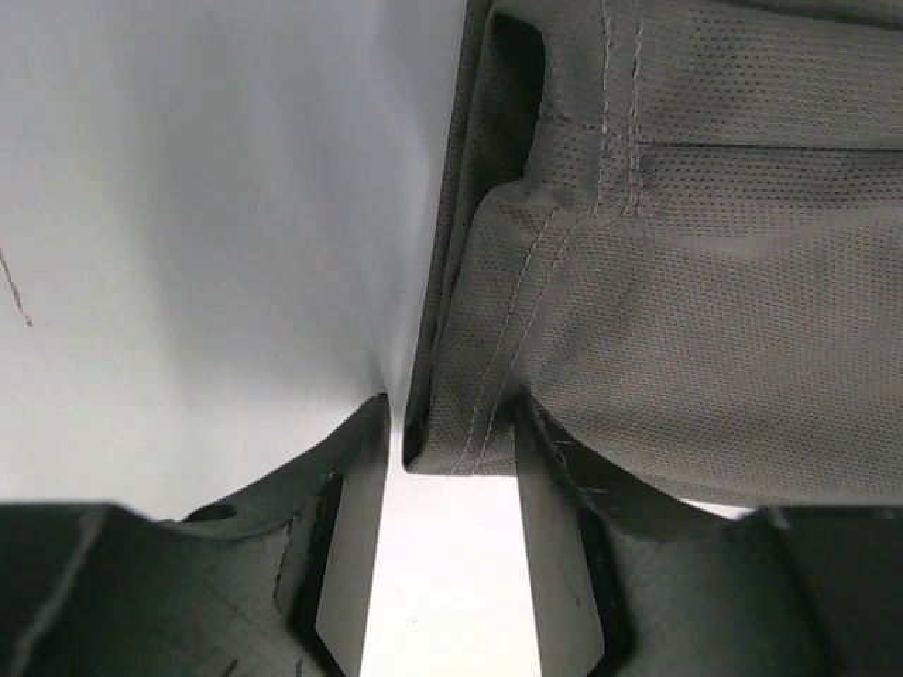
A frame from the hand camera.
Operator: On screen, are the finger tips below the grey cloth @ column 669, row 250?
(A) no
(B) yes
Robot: B
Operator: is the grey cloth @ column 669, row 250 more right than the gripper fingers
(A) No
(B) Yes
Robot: B
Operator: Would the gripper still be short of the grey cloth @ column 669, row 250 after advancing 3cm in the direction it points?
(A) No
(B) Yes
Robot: A
